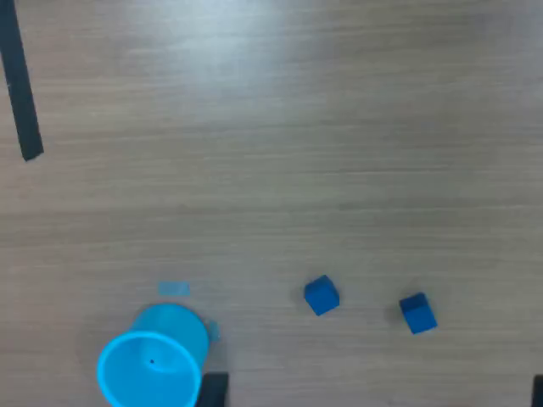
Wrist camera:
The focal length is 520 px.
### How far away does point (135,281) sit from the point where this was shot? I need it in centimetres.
Roughly 54.2 centimetres.

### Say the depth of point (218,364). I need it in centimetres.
Roughly 56.2 centimetres from the viewpoint.

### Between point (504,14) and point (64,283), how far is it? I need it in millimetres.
approx 490 millimetres

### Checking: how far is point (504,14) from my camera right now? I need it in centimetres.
It's roughly 43.4 centimetres from the lens.

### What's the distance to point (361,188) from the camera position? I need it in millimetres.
Close to 489 millimetres.

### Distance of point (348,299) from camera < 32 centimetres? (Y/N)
N

